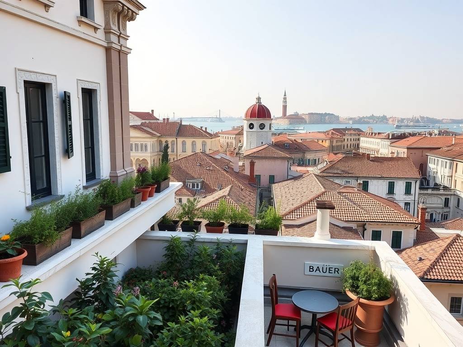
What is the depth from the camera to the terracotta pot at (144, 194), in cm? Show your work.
Edge pixels: (143, 186), (143, 201)
Real span across the view ≈ 26.3 cm
Span in the image = 201 - 186 = 15 px
Focal length ≈ 370 px
Depth = focal length * real span / span in the image = 370 * 26.3 / 15 = 648.7 cm
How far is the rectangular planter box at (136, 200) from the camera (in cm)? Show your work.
Edge pixels: (137, 193), (135, 207)
Real span across the view ≈ 24.4 cm
Span in the image = sqrt((137 - 135)^2 + (207 - 193)^2) = 14 px
Depth = focal length * real span / span in the image = 370 * 24.4 / 14 = 644.9 cm
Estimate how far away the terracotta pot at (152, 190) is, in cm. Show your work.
Edge pixels: (151, 184), (151, 197)
Real span across the view ≈ 25.6 cm
Span in the image = 197 - 184 = 13 px
Depth = focal length * real span / span in the image = 370 * 25.6 / 13 = 728.6 cm
